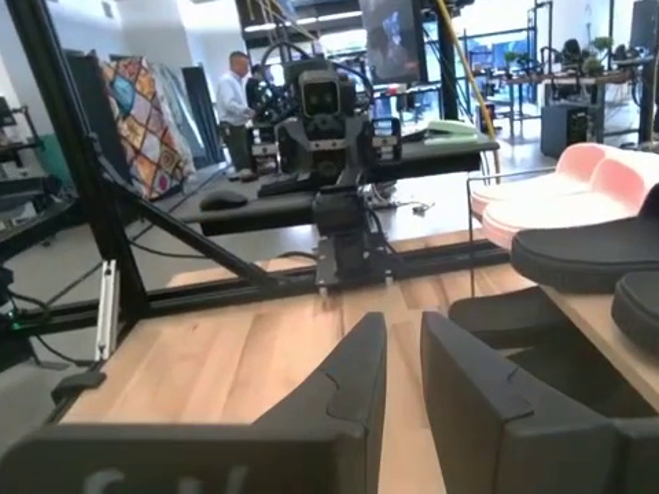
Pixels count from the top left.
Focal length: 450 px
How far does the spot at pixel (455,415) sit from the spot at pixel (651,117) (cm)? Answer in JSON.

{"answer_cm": 467.8}

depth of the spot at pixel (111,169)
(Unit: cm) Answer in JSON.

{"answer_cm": 68.3}

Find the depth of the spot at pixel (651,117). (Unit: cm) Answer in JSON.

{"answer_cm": 364.8}

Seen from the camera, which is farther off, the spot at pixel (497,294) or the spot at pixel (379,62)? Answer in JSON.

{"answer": "spot at pixel (379,62)"}

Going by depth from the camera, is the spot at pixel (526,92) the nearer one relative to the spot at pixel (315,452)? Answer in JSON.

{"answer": false}

